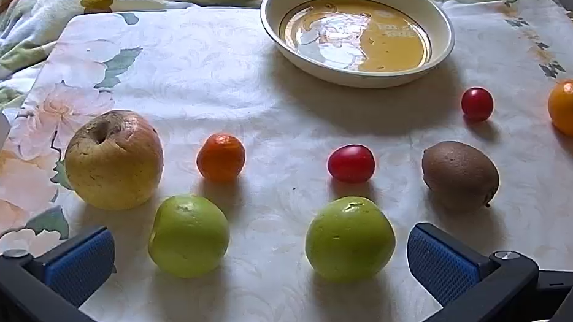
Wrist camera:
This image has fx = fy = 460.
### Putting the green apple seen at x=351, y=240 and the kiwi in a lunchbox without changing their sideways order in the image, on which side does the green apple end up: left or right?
left

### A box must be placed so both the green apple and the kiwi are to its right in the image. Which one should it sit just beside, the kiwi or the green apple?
the green apple

